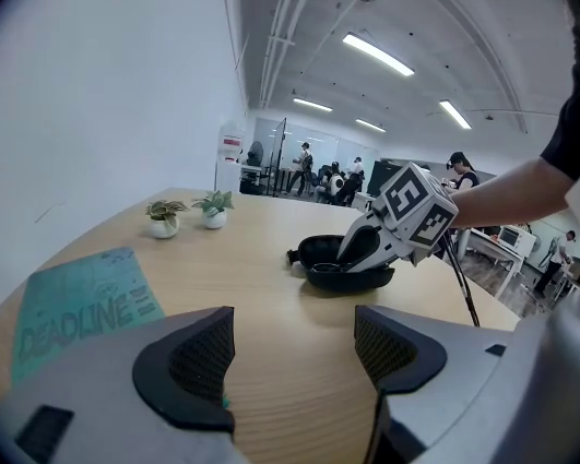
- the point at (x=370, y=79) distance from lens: 286.4 cm
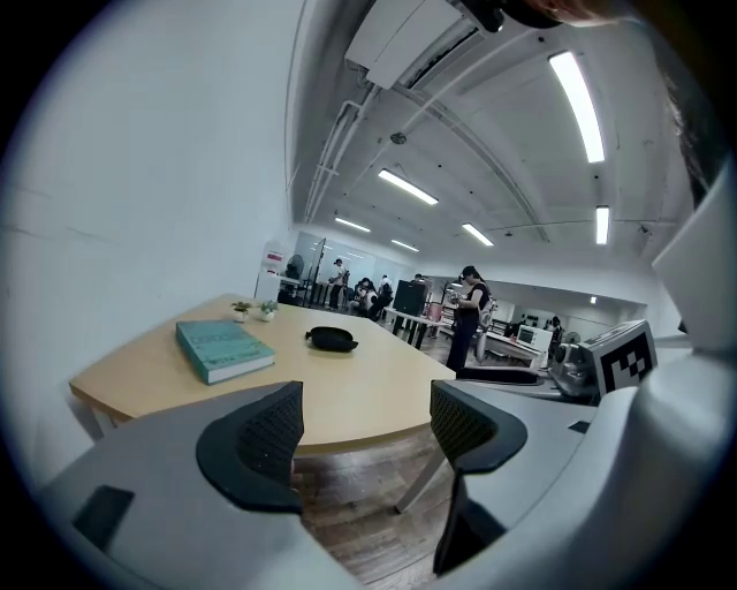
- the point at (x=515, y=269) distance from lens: 398.4 cm
